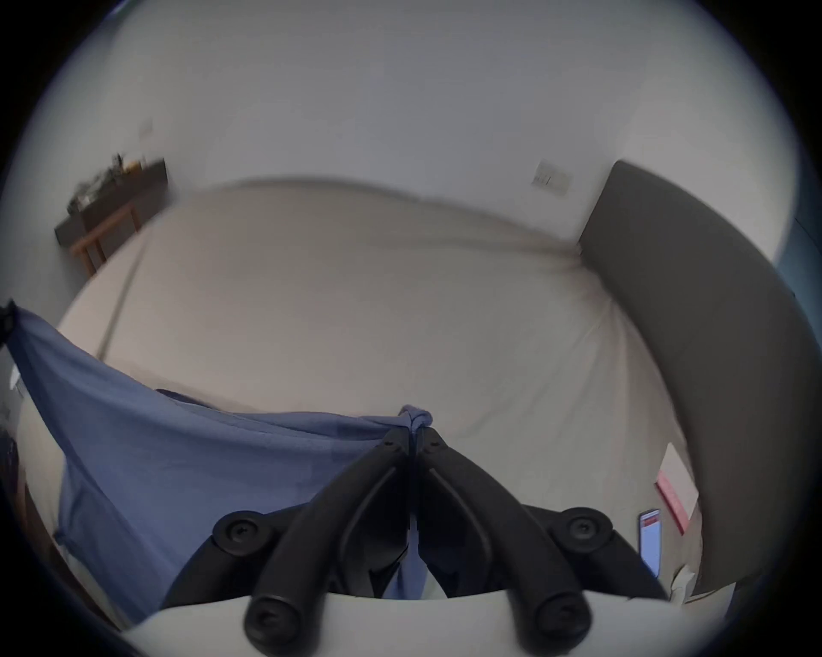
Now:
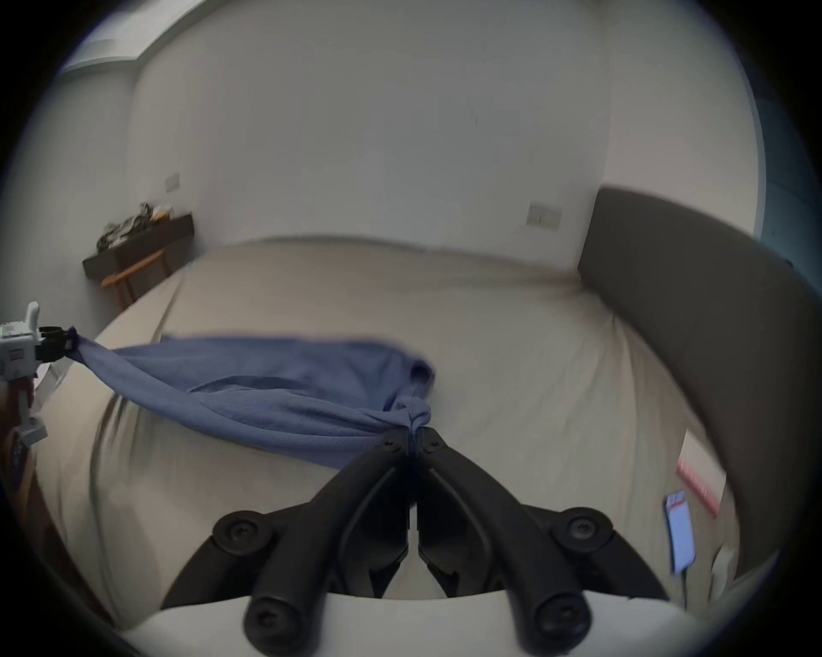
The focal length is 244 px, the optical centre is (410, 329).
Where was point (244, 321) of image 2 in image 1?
[208, 283]
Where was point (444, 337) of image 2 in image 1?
[434, 309]
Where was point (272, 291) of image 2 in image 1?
[242, 245]
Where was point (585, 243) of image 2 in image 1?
[590, 216]
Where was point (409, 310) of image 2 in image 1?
[396, 273]
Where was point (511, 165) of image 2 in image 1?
[525, 122]
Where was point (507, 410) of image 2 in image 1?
[499, 406]
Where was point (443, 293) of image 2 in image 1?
[436, 254]
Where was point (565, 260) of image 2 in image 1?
[568, 230]
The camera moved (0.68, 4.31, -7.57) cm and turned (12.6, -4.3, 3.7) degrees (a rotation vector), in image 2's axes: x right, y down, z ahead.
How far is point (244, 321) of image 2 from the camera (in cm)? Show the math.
Match in image 1: (208, 283)
Lens distortion: too large to triangulate
Depth ≈ 53.1 cm
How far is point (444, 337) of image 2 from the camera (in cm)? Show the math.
Match in image 1: (434, 309)
Lens distortion: small
With the camera's turn undone = (434, 309) rotated by (-12.6, 4.3, -3.7) degrees = (453, 361)
Parallax in y = 361 - 337 = 24 px
Pixels from centre = 361 - 329 = 32 px
Depth = (focal length × move down - pixels from centre × move ahead) / parallax = (244 × 4.31 - 32 × (-7.57)) / 24 = (1051.64 - (-242.24)) / 24 = 1293.88 / 24 = 53.9 cm
